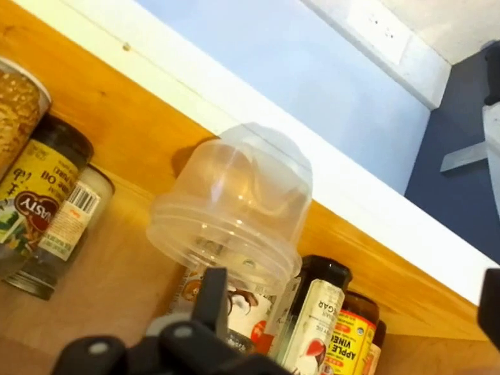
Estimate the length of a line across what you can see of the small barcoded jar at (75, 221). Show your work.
Actual size ~ 14.0 cm
Endpoints: (25, 291), (108, 177)
Size in pixels = sqrt((108 - 25)**2 + (291 - 177)**2) = 141 px
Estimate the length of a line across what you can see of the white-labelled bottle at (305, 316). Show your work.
Actual size ~ 4.6 cm
Endpoints: (288, 310), (333, 327)
Size in pixels = sqrt((333 - 288)**2 + (327 - 310)**2) = 48 px
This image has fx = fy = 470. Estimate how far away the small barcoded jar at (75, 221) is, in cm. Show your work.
Depth = focal length * actual size / size in pixels = 470 * 14.0 / 141 = 46.7 cm
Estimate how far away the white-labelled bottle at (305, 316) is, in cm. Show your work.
Depth = focal length * actual size / size in pixels = 470 * 4.6 / 48 = 45.0 cm
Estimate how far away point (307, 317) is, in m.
0.447
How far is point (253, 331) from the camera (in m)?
0.477
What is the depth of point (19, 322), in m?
0.503
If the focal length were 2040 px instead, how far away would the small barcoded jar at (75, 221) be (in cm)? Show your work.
Depth = focal length * actual size / size in pixels = 2040 * 14.0 / 141 = 202.6 cm
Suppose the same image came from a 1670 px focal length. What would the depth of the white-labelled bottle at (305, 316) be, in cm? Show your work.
Depth = focal length * actual size / size in pixels = 1670 * 4.6 / 48 = 160.0 cm
